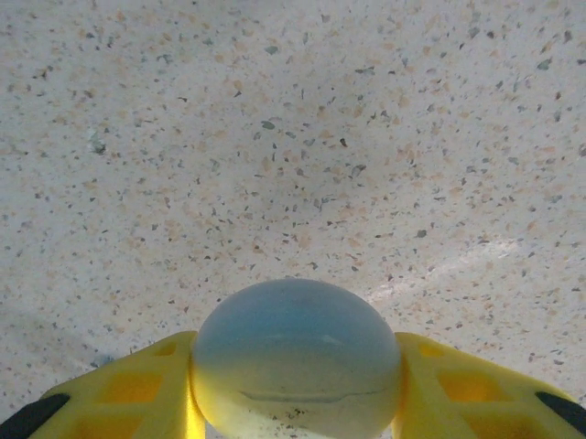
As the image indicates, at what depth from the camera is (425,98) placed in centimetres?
12.8

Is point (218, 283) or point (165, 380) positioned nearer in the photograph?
point (165, 380)

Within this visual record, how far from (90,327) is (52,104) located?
10.7 centimetres

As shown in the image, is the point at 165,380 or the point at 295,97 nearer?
the point at 165,380

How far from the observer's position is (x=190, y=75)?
0.134 metres

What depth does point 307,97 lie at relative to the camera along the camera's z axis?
132mm

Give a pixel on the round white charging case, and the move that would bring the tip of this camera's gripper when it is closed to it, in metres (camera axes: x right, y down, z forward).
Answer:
(298, 356), offset (-0.001, -0.009, -0.025)

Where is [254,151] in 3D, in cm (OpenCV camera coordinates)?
(-1.6, -2.8, 14.1)

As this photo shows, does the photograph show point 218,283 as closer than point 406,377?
No

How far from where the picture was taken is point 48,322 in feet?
0.596

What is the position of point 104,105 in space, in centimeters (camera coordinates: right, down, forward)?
(-7.6, -4.7, 14.2)

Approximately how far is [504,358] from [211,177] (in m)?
0.150

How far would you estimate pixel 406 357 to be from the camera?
3.06 inches

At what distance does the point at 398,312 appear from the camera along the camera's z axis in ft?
0.514

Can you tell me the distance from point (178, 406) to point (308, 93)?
0.359 feet

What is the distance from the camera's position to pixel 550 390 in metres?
0.063

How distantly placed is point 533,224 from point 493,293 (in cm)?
3.2

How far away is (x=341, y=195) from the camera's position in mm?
143
